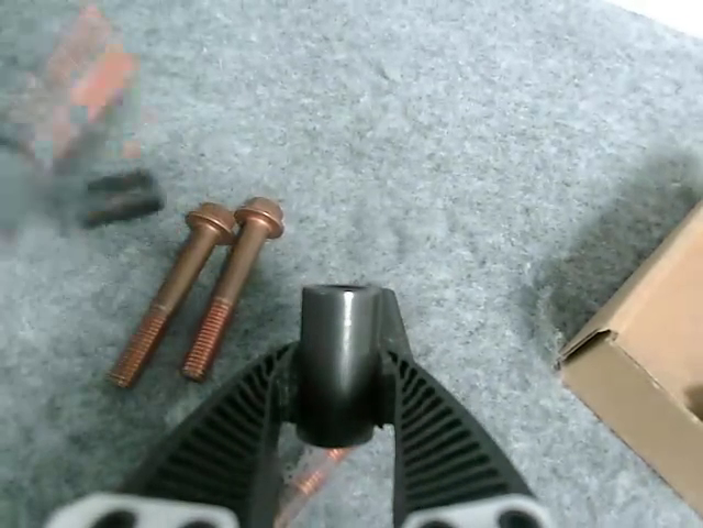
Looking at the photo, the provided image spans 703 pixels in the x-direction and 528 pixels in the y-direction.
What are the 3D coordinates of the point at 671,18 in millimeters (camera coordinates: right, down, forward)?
(205, -164, 328)

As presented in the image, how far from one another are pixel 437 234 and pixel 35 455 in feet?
0.533

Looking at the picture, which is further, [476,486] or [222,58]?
[222,58]

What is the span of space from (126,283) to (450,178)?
14.5 centimetres

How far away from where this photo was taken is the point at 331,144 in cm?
23.1

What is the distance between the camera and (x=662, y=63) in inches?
12.11

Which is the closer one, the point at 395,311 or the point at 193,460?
the point at 193,460

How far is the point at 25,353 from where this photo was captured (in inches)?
6.43

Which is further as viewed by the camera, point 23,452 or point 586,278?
point 586,278

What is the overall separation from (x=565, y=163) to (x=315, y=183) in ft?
0.415

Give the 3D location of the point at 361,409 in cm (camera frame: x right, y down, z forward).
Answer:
(0.0, 3.3, 11.3)

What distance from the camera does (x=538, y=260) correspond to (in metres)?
0.216

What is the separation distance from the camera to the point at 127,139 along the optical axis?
213 mm

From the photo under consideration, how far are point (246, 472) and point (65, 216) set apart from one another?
0.495ft

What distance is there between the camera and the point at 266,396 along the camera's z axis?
3.96 inches

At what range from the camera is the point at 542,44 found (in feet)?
0.974

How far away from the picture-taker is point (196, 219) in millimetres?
186

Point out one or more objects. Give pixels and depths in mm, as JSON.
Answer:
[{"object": "black sleeve", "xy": [342, 331], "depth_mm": 111}]
